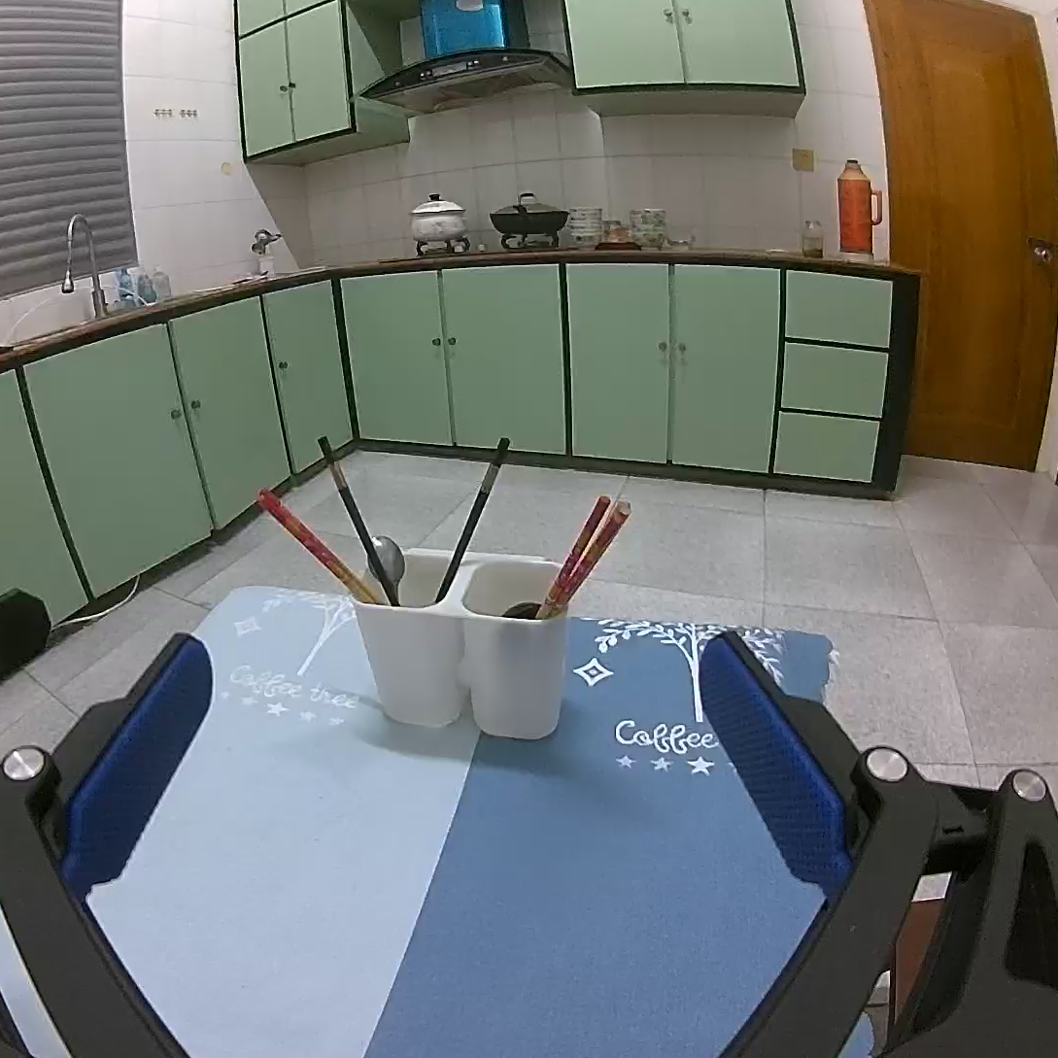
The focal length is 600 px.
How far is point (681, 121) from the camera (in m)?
1.934
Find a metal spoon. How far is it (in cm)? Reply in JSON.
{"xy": [387, 547], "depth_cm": 44.9}
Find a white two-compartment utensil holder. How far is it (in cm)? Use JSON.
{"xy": [452, 648], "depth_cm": 40.3}
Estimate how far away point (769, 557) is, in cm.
148.3
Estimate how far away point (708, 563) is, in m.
1.503
